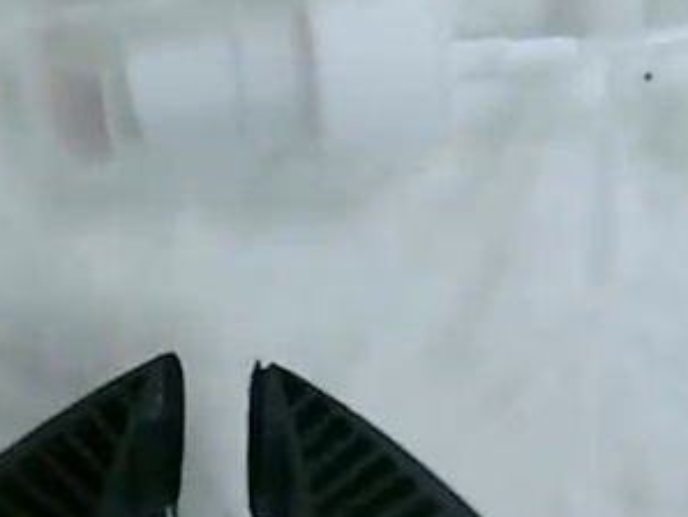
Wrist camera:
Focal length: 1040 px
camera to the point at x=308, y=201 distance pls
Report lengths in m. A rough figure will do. The distance from the camera to the point at x=308, y=201 is 0.15 m.
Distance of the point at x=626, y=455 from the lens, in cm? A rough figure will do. Looking through the camera, the point at x=626, y=455 is about 15 cm away.
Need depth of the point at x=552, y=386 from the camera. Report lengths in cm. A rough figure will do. Relative to the camera, the point at x=552, y=386 sits at a depth of 15 cm.
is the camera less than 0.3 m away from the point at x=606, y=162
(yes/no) yes
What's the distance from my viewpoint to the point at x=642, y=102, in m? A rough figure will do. The depth of the point at x=642, y=102 is 0.16 m.
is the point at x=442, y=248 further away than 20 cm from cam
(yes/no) no
